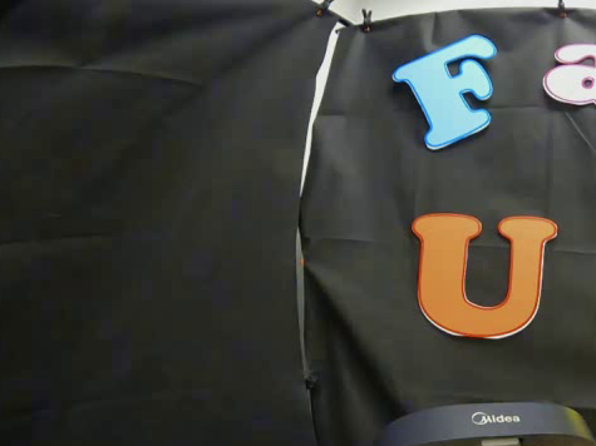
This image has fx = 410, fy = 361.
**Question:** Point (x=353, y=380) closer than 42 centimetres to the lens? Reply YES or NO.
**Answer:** NO

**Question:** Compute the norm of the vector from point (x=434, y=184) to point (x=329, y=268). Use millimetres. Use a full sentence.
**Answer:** Point (x=434, y=184) and point (x=329, y=268) sit about 321 millimetres from each other.

